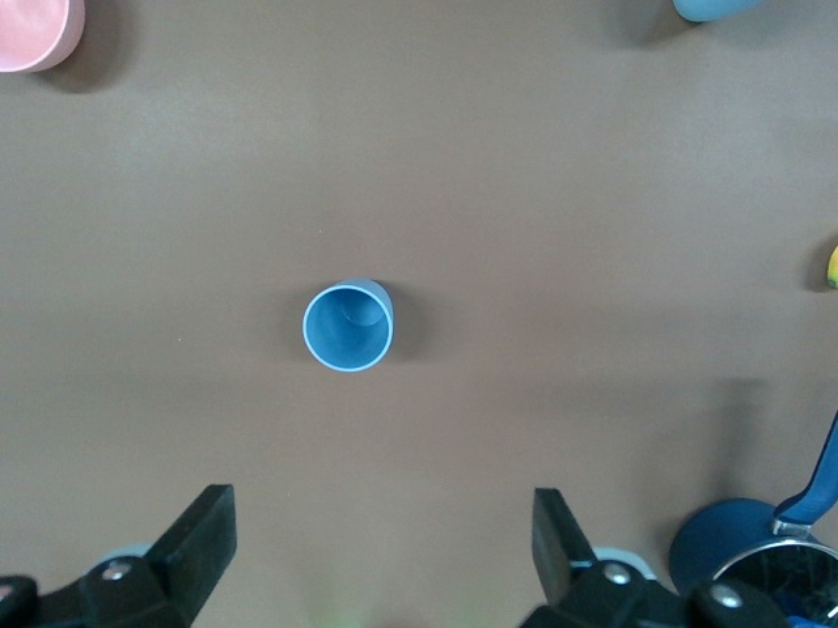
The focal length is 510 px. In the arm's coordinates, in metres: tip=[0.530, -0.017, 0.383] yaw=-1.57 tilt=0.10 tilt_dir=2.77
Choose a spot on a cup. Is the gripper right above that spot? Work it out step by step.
Cup: pixel (347, 321)
Where the gripper would land: (421, 297)
Offset right in the picture ≈ -0.077 m
Offset up in the picture ≈ -0.022 m
Picture right, in the arm's axes = (cos(yaw), sin(yaw)) = (cos(-1.57), sin(-1.57)) = (0.001, -1.000)
Picture up, in the arm's axes = (-sin(yaw), cos(yaw)) = (1.000, 0.001)
Move = offset right × picture right + offset up × picture up = -0.077 × (0.001, -1.000) + (-0.022) × (1.000, 0.001) = (-0.022, 0.077) m
New position = tip + move = (0.530, -0.017) + (-0.022, 0.077) = (0.508, 0.060) m
Length of the move = √((-0.022)² + 0.077²) = 0.080 m
Lined up (within 0.02 m)? 0.080 ≥ 0.02, so no
